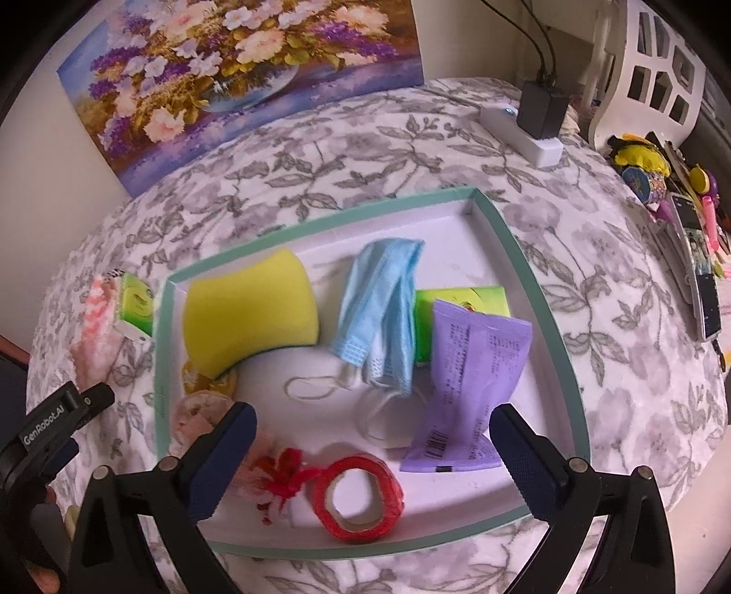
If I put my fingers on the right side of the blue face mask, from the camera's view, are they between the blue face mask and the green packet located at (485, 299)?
yes
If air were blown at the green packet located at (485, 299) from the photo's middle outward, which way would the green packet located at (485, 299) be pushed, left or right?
right
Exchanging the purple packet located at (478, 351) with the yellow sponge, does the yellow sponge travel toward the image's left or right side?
right
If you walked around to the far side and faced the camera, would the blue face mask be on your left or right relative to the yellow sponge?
left
